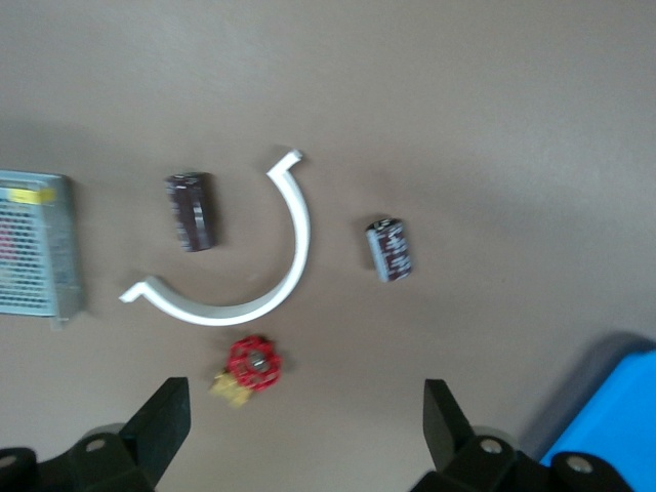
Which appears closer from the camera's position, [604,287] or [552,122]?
[552,122]

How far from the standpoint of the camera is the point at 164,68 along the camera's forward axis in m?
0.303

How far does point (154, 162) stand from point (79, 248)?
0.360ft

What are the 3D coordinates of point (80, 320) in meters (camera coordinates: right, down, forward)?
(-0.241, 0.067, 0.379)

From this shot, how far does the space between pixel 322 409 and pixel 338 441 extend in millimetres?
47

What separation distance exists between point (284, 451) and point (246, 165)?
310 mm

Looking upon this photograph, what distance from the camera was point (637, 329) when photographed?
1.250 ft

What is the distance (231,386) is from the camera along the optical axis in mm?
382

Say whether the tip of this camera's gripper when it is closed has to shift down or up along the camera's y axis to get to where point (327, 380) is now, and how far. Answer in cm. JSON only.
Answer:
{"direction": "down", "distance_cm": 7.0}

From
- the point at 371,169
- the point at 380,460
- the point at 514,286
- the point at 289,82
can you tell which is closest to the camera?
the point at 289,82

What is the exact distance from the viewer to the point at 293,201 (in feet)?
1.035

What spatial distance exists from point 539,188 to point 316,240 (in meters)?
0.195

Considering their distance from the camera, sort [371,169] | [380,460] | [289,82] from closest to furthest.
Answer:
1. [289,82]
2. [371,169]
3. [380,460]

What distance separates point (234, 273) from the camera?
362mm

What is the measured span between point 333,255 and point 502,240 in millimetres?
150

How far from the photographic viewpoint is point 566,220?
0.344 m

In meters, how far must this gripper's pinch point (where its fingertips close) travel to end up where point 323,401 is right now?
0.263

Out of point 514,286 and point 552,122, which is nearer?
point 552,122

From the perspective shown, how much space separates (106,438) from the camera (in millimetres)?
107

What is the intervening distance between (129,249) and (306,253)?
0.161 meters

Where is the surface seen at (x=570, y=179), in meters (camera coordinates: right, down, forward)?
(0.201, -0.059, 0.332)

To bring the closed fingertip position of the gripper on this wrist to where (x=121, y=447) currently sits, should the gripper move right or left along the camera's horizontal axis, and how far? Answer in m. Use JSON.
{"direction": "left", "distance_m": 0.045}

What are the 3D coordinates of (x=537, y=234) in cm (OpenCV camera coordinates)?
(18.2, -1.4, 34.8)

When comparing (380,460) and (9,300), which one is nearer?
(9,300)

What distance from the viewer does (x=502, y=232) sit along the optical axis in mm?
348

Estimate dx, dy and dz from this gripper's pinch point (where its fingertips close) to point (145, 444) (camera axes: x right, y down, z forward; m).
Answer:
(-0.045, -0.005, -0.048)

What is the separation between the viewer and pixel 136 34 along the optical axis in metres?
0.295
